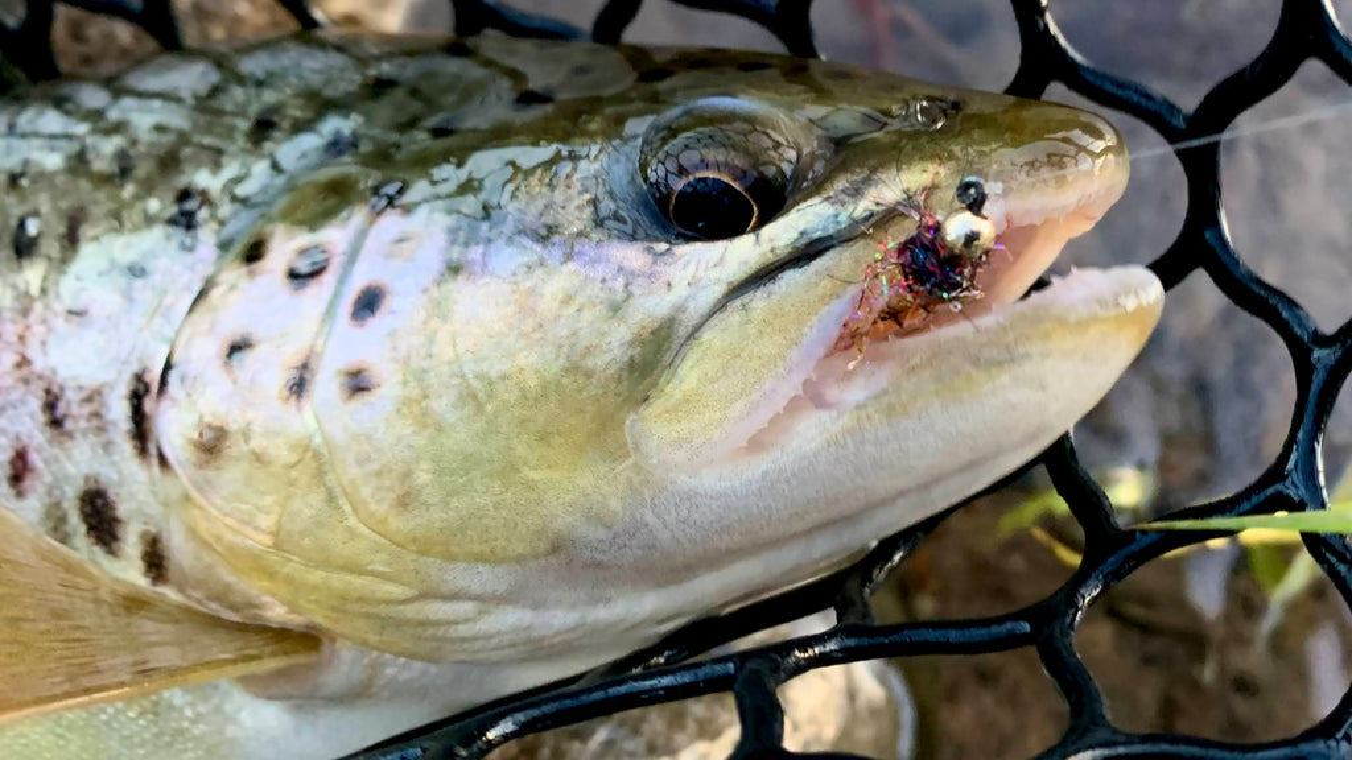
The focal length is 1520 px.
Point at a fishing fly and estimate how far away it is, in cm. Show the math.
Pixel: (923, 265)
Endpoints: (843, 348), (984, 185)
Span in pixels = sqrt((984 - 843)**2 + (348 - 185)**2) = 216 px
Real span ~ 1.7 cm
Distance = focal length * real span / span in pixels = 1520 * 1.7 / 216 = 12.0 cm
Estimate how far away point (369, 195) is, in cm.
13.5
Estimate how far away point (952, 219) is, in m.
0.118
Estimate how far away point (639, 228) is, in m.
0.125
